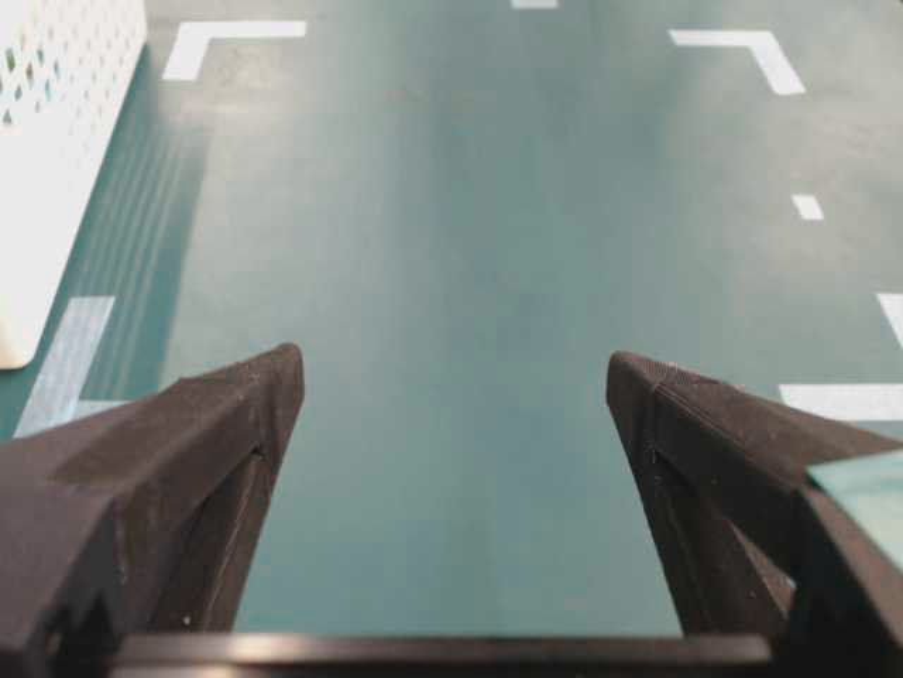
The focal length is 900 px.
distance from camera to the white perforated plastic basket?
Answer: 374 millimetres.
